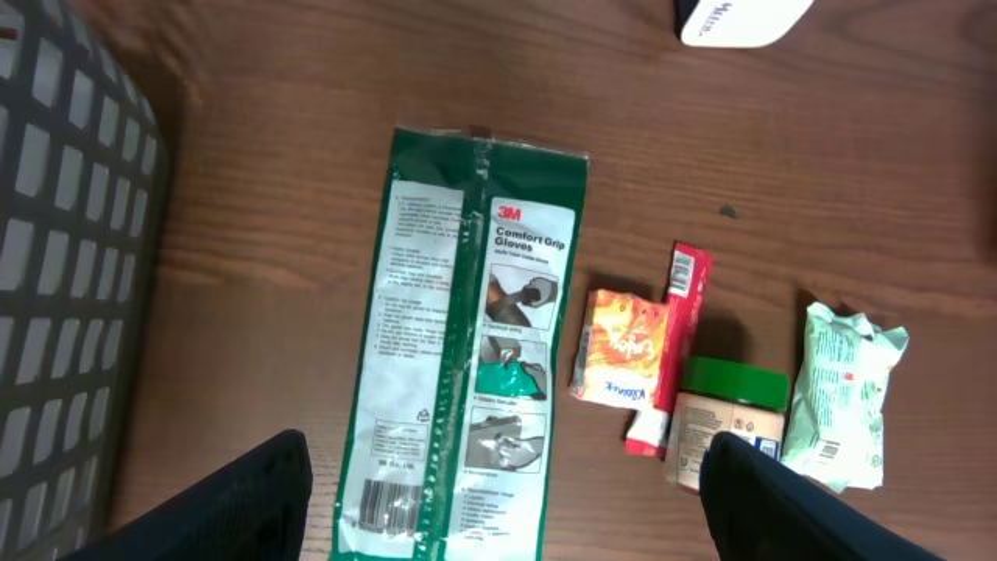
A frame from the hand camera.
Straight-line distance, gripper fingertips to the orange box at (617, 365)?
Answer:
about 25.2 cm
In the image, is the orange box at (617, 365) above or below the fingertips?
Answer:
above
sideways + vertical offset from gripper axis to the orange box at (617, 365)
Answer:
right by 7.6 cm and down by 12.5 cm
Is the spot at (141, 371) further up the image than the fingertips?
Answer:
yes
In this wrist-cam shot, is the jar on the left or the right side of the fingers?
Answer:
right
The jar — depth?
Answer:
about 31.0 cm
